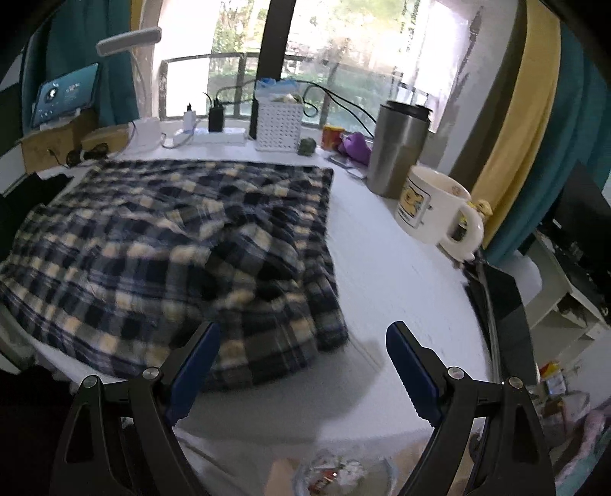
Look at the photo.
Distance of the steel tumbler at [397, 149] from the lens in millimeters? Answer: 321
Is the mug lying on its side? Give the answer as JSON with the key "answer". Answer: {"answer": "no"}
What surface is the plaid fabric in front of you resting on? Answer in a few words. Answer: A white tabletop
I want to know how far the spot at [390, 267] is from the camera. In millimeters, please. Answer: 247
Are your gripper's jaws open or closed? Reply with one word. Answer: Open
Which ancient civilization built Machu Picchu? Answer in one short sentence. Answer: Machu Picchu was built by the Inca.
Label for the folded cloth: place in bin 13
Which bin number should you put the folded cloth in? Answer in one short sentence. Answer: The folded cloth should go in bin 13.
